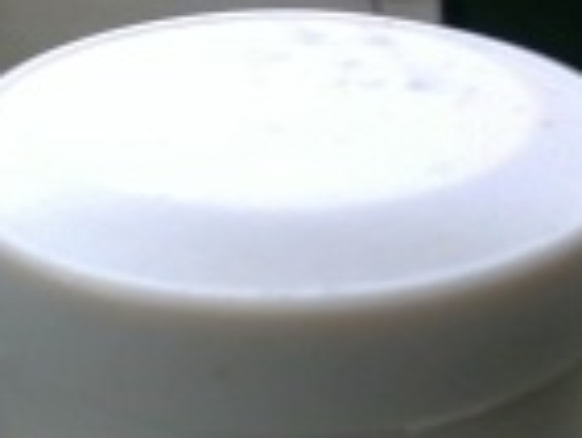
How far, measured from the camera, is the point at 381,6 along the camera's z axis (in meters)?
1.50

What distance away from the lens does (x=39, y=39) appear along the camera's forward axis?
1.66 m

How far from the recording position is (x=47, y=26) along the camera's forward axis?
64.82 inches

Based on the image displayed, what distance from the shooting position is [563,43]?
948mm
